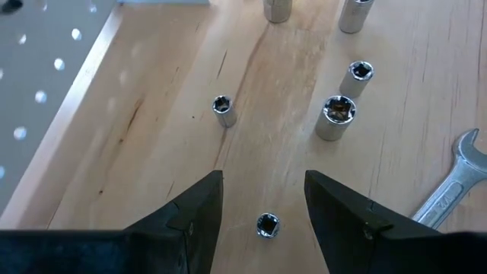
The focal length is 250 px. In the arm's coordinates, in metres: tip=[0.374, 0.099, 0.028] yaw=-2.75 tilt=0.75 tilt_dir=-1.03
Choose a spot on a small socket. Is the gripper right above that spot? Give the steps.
Small socket: at (266, 224)
Going straight down, the gripper lands at: (271, 194)
Error right in the image ~ -0.002 m
Error up in the image ~ -0.018 m
Image right, in the arm's axes = (cos(yaw), sin(yaw)) = (cos(-2.75), sin(-2.75)) = (-0.924, -0.382)
Image up, in the arm's axes = (-sin(yaw), cos(yaw)) = (0.382, -0.924)
Move = error right * image right + error up * image up = -0.002 * (-0.924, -0.382) + (-0.018) * (0.382, -0.924) = (-0.005, 0.017) m
Target = tip + move = (0.374, 0.099) + (-0.005, 0.017) = (0.369, 0.116) m
Length of the move = sqrt((-0.005)**2 + 0.017**2) = 0.018 m
Lined up (within 0.02 m)? 0.018 < 0.02, so yes
